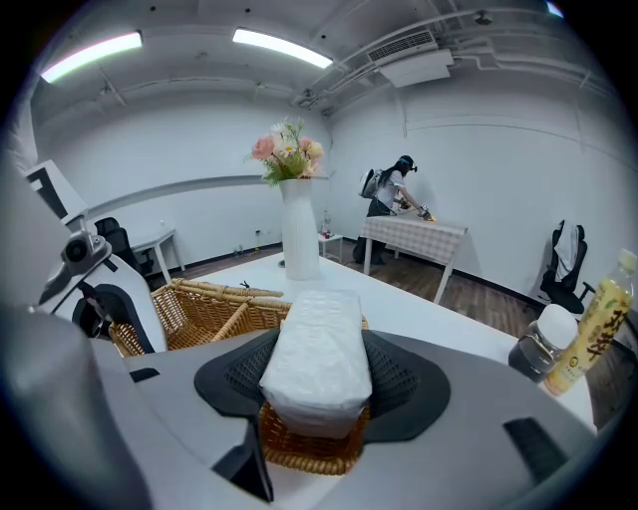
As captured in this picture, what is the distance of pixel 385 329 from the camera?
0.724ft

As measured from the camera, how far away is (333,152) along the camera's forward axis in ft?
9.734

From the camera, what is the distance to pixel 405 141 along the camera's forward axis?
1798mm

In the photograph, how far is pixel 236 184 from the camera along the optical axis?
89.25 inches

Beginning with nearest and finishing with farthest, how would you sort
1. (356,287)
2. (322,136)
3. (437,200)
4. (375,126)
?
1. (356,287)
2. (437,200)
3. (375,126)
4. (322,136)

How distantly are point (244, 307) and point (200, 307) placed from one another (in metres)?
0.095

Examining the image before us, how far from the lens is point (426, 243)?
3.775 ft

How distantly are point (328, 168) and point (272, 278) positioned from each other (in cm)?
353.2

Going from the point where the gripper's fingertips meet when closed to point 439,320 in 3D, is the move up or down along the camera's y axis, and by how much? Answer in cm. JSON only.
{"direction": "down", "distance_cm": 6.0}

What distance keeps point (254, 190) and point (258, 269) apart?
8.576 ft

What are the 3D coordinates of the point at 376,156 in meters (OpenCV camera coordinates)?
(0.980, -1.761, 2.264)

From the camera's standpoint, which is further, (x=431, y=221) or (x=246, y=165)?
(x=246, y=165)

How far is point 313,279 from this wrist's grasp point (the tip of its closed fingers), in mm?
267

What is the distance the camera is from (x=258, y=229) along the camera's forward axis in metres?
2.784

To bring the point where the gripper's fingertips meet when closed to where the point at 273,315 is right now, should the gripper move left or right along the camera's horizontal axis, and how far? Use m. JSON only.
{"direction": "left", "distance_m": 0.046}

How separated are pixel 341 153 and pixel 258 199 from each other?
196.7cm

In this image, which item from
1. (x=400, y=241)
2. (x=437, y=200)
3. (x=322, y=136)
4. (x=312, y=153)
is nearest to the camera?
(x=312, y=153)

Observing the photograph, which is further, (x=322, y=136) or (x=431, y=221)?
(x=322, y=136)

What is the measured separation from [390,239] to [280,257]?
124.8 cm

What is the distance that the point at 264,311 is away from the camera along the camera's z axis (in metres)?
0.161

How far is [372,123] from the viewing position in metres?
2.076

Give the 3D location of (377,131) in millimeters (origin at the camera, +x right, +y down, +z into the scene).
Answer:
(989, -2181, 2079)

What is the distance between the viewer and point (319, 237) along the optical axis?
80.70 inches

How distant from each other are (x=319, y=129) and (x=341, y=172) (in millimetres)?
1116

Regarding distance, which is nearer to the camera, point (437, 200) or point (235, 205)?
point (437, 200)

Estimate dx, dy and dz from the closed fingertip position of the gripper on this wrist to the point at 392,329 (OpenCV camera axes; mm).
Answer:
(125, 65, 113)

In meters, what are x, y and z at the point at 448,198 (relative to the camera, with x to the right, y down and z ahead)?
(1.724, -0.790, 1.596)
